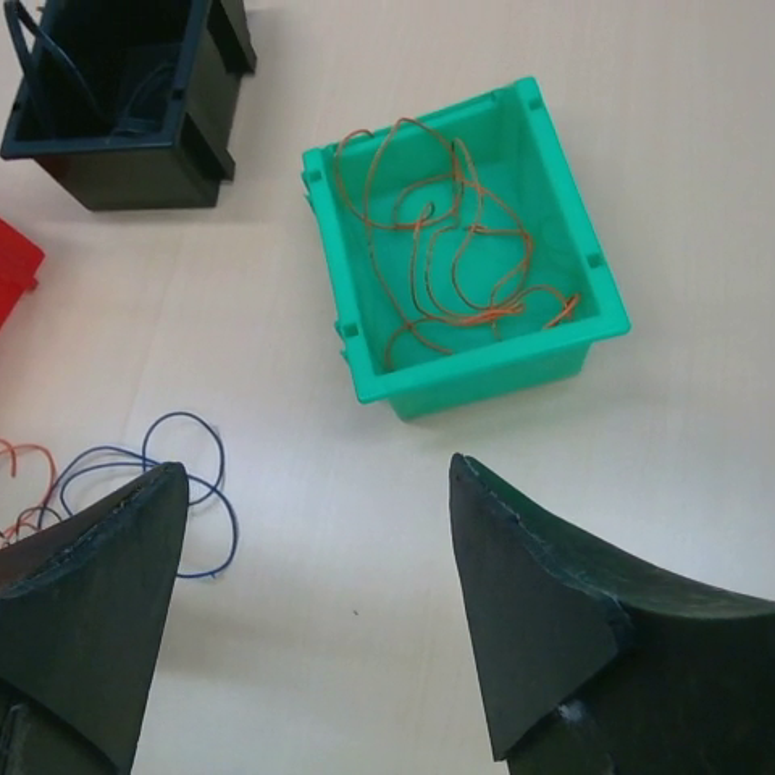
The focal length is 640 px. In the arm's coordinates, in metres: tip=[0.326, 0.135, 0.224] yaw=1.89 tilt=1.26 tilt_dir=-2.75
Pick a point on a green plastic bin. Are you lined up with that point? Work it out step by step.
Green plastic bin: at (506, 128)
Where the gripper would land if lowered straight down: (421, 566)
Error right in the picture ~ 0.066 m
Error up in the picture ~ 0.228 m
Picture right, in the arm's axes = (cos(yaw), sin(yaw)) = (cos(1.89), sin(1.89)) = (-0.314, 0.949)
Picture up, in the arm's axes = (-sin(yaw), cos(yaw)) = (-0.949, -0.314)
Move = error right * picture right + error up * picture up = 0.066 * (-0.314, 0.949) + 0.228 * (-0.949, -0.314) = (-0.237, -0.009) m
New position = tip + move = (0.326, 0.135) + (-0.237, -0.009) = (0.089, 0.126) m
Distance to move = sqrt((-0.237)**2 + (-0.009)**2) = 0.237 m
Lined up (within 0.02 m)? 0.237 >= 0.02, so no
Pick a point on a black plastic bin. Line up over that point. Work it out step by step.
Black plastic bin: at (129, 87)
Where the gripper would land if lowered straight down: (421, 566)
Error right in the picture ~ -0.195 m
Error up in the picture ~ 0.350 m
Picture right, in the arm's axes = (cos(yaw), sin(yaw)) = (cos(1.89), sin(1.89)) = (-0.314, 0.949)
Picture up, in the arm's axes = (-sin(yaw), cos(yaw)) = (-0.949, -0.314)
Move = error right * picture right + error up * picture up = -0.195 * (-0.314, 0.949) + 0.350 * (-0.949, -0.314) = (-0.271, -0.295) m
New position = tip + move = (0.326, 0.135) + (-0.271, -0.295) = (0.055, -0.160) m
Distance to move = sqrt((-0.271)**2 + (-0.295)**2) = 0.401 m
Lined up to begin with (within 0.02 m)? 0.401 >= 0.02, so no
